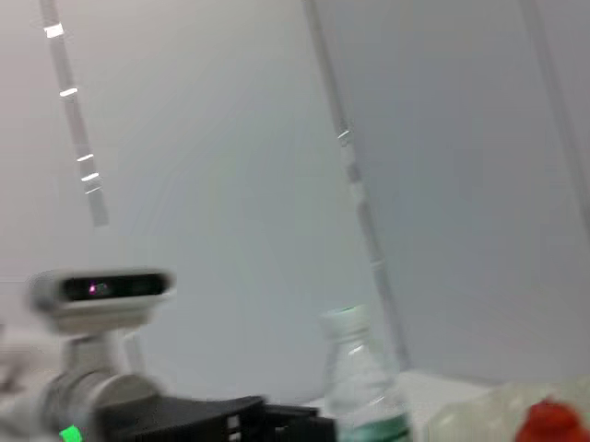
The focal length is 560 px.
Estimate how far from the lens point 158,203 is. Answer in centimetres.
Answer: approximately 81 cm
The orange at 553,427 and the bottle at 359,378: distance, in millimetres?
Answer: approximately 146 mm
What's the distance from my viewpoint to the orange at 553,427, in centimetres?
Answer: approximately 41 cm
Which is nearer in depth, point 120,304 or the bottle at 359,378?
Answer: point 120,304
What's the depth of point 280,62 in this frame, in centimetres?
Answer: approximately 90 cm
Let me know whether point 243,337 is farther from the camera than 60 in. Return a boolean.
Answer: false
